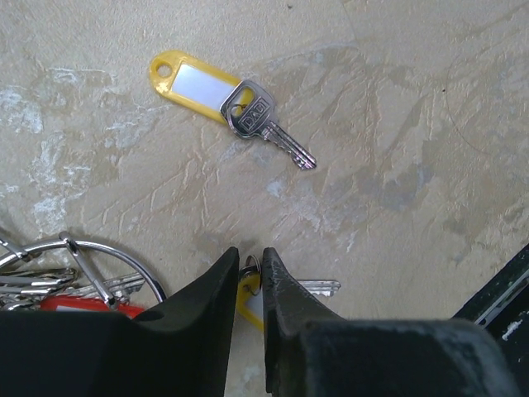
> To get the yellow tag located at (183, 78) to the red-tagged key located at (58, 303), which way does it have to go in the frame: down or up?
down
> Can you tell me whether the silver key located at (254, 120) is within 0.2 metres of the gripper's fingertips in a straight line? True or false?
True
> Versus the red-tagged key located at (58, 303), is the yellow tag further right or further left in the image?
right
